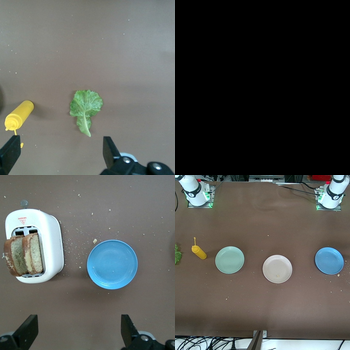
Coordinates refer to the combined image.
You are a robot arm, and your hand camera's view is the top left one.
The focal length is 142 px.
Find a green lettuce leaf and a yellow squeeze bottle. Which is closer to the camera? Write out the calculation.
Green lettuce leaf: pixel (85, 105), depth: about 50.6 cm
Yellow squeeze bottle: pixel (20, 115), depth: about 38.9 cm
Depths: 38.9 < 50.6
Closer to the camera: yellow squeeze bottle
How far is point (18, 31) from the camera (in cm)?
46.8
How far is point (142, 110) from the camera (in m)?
0.54
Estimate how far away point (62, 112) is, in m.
0.53
